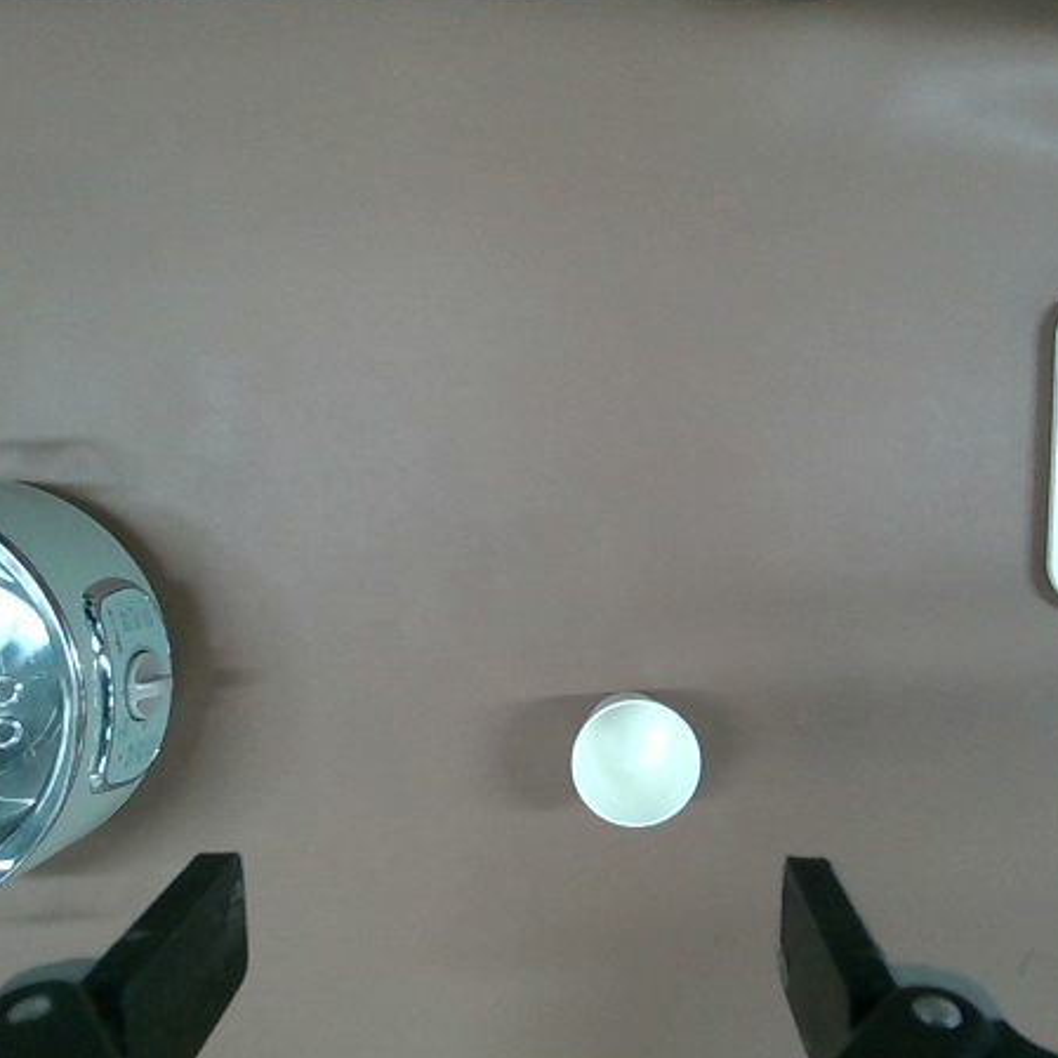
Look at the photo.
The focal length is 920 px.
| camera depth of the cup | 57 cm |
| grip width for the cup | 8 cm |
